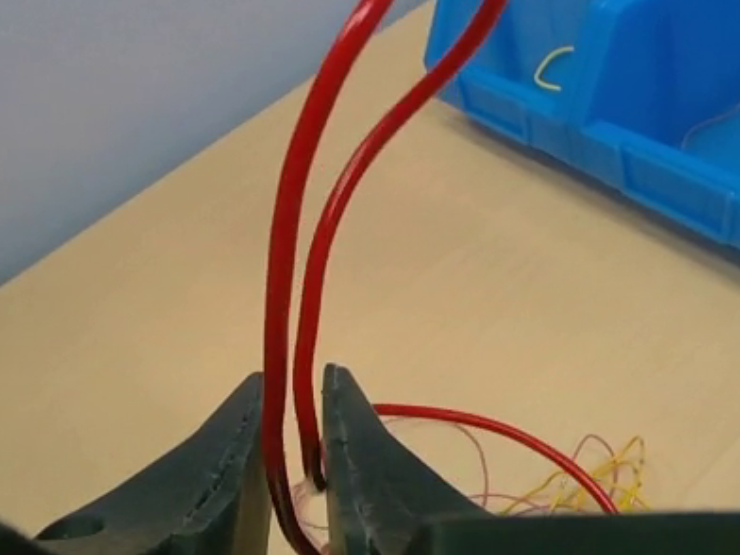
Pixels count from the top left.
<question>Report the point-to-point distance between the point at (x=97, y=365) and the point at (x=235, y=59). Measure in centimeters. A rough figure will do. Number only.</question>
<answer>35</answer>
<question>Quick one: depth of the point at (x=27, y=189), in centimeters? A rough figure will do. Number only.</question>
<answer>65</answer>
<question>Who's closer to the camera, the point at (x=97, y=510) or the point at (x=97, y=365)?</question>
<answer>point at (x=97, y=510)</answer>
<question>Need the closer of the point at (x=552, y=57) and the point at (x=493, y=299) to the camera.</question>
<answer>point at (x=493, y=299)</answer>
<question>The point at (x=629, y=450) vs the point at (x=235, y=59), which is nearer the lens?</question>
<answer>point at (x=629, y=450)</answer>
